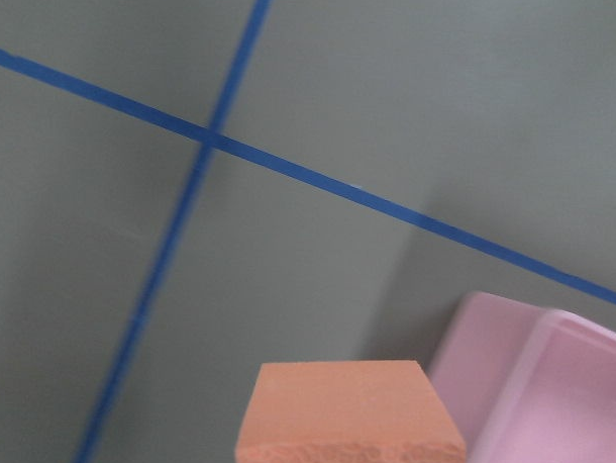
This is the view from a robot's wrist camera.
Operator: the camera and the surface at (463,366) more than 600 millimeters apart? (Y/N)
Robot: N
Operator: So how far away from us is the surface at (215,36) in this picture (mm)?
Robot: 314 millimeters
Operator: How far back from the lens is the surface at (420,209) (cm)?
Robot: 35.2 centimeters
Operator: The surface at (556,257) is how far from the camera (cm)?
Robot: 37.6 centimeters
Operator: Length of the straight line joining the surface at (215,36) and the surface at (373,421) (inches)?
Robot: 11.0 inches
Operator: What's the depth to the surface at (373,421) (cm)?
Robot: 11.1 centimeters
